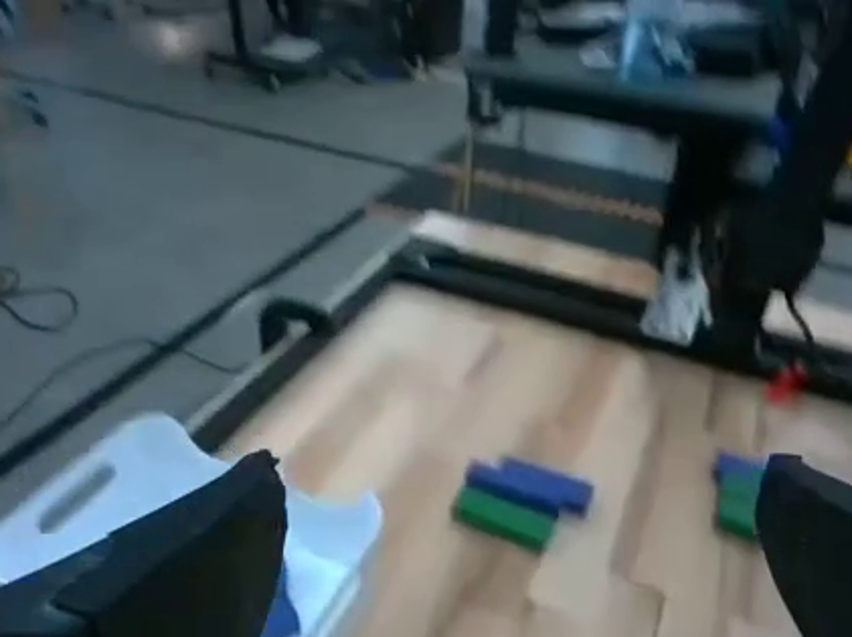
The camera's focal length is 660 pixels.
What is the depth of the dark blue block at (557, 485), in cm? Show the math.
Actual size ≈ 7.2 cm
Edge pixels: (504, 459), (589, 502)
Apparent size = √((589 − 504)² + (502 − 459)²) = 95 px
Distance from the camera = focal length × actual size ÷ apparent size = 660 × 7.2 ÷ 95 = 50.0 cm
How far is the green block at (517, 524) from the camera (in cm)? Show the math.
Actual size ≈ 7.3 cm
Edge pixels: (456, 501), (551, 537)
Apparent size = √((551 − 456)² + (537 − 501)²) = 102 px
Distance from the camera = focal length × actual size ÷ apparent size = 660 × 7.3 ÷ 102 = 47.2 cm
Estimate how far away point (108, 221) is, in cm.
266.1
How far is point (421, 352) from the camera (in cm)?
65.1
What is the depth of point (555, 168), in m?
3.243
